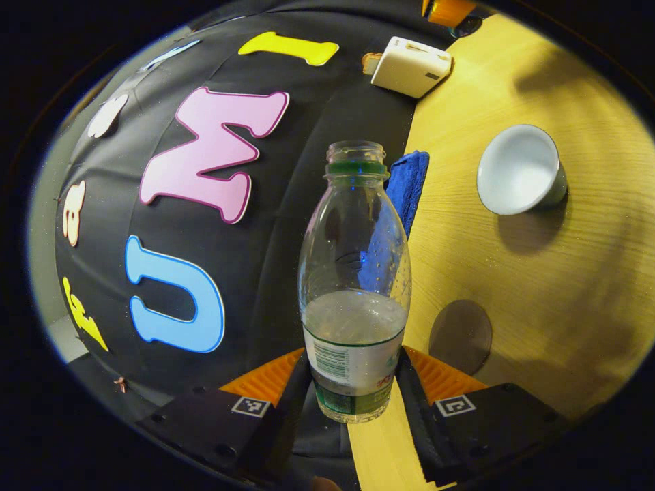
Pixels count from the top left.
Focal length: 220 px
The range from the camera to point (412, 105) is 18 in.
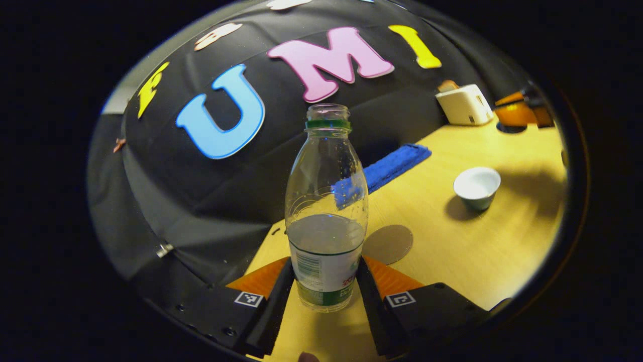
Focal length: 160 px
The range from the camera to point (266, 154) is 19 in.
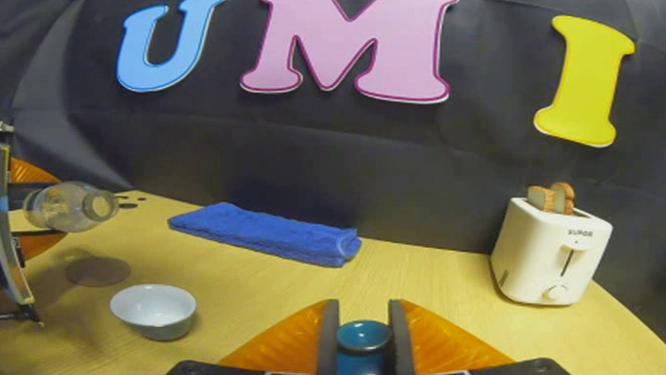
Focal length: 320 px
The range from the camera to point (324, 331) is 4 in.
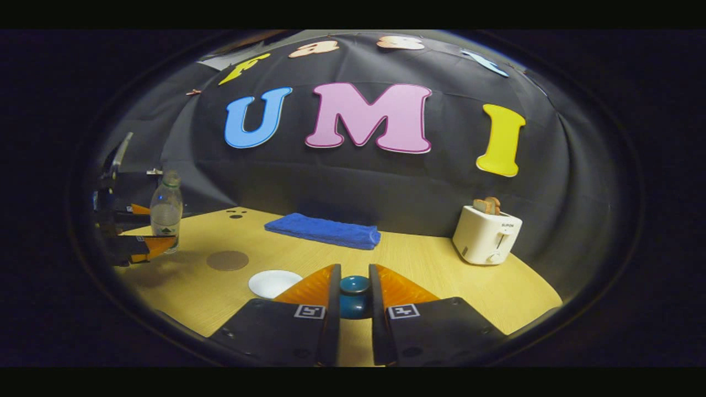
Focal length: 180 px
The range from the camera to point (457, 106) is 15 in.
